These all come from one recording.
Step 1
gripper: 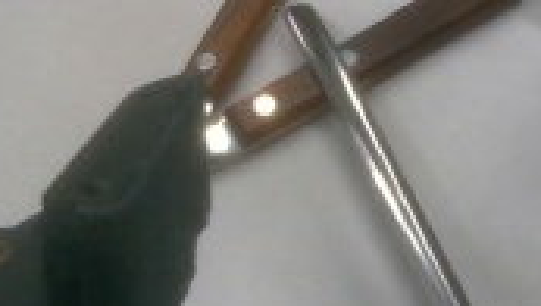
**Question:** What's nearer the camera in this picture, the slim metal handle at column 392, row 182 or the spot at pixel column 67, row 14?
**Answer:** The slim metal handle at column 392, row 182.

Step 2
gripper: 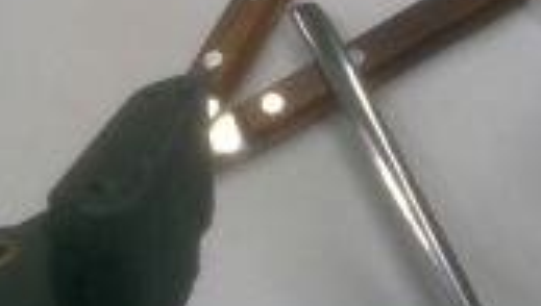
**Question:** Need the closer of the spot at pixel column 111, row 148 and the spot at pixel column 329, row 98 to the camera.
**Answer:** The spot at pixel column 111, row 148.

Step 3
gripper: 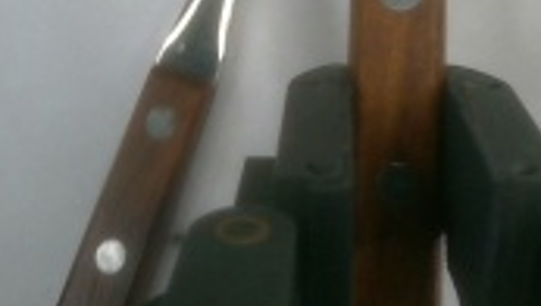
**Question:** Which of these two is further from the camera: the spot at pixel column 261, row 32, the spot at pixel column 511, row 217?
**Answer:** The spot at pixel column 261, row 32.

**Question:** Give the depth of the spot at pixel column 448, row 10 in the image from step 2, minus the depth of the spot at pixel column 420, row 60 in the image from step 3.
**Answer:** 10.9 cm.

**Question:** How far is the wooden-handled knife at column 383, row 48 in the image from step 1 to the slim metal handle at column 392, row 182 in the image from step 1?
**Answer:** 4.0 cm.

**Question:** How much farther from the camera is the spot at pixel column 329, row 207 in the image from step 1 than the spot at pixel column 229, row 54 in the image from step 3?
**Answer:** 3.8 cm.

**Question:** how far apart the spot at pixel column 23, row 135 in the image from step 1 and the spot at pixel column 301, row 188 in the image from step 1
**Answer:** 8.5 cm.

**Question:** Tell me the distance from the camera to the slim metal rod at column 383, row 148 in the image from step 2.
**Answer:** 18.0 cm.

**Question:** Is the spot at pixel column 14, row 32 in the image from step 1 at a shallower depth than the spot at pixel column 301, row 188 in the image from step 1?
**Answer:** No.

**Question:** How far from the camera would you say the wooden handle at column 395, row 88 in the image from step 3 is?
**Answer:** 8.4 cm.

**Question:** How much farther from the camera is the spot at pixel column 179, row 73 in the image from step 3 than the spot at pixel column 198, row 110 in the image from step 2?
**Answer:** 4.8 cm.

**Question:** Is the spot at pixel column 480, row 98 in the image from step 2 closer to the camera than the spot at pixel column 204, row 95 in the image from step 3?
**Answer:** No.

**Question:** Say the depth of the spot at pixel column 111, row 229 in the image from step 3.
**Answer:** 13.7 cm.

